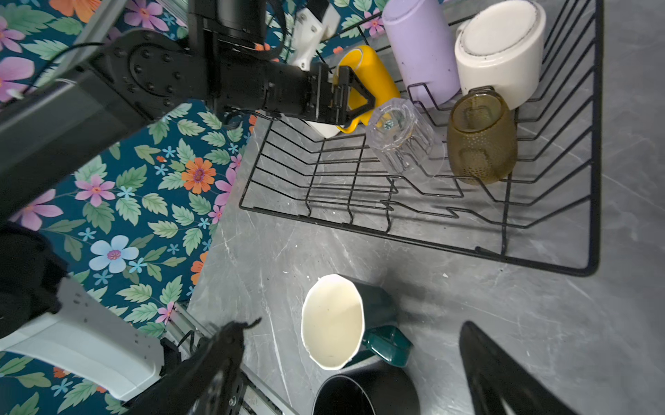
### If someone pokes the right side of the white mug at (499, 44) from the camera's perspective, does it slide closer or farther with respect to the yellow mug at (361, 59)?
closer

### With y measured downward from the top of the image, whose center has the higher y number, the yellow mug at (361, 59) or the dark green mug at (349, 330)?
the dark green mug

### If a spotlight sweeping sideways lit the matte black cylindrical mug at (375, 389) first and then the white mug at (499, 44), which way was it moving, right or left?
right

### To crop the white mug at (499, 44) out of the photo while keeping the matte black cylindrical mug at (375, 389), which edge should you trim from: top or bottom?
top

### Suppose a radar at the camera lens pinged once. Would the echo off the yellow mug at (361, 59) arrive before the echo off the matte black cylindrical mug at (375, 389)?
no

